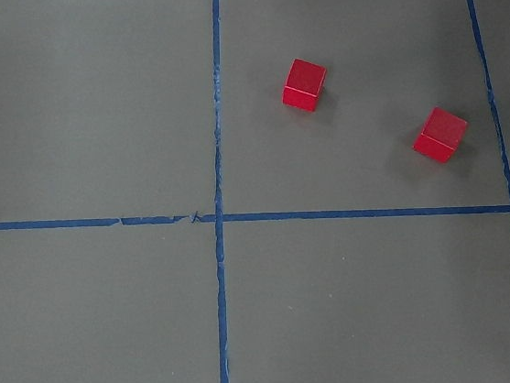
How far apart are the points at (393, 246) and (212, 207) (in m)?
0.243
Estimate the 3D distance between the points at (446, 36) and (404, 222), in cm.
30.9
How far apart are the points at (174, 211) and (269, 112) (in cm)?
19.6
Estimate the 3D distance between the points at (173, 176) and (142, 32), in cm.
23.9
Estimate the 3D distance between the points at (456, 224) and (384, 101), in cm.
20.2
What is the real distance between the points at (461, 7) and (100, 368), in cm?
74.1
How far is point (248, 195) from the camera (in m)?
0.847
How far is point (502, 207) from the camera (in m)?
0.855
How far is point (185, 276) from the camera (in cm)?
80.3
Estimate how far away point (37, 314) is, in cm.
77.9
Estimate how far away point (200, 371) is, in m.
0.756
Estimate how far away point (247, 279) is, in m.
0.806
